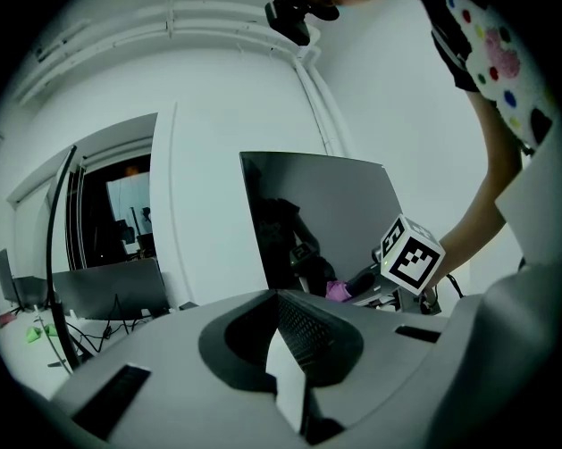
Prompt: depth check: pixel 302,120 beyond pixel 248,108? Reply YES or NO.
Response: YES

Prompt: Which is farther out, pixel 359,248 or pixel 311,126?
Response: Pixel 311,126

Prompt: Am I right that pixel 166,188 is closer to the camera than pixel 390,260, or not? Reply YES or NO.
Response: NO

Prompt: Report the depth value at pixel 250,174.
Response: 276 mm

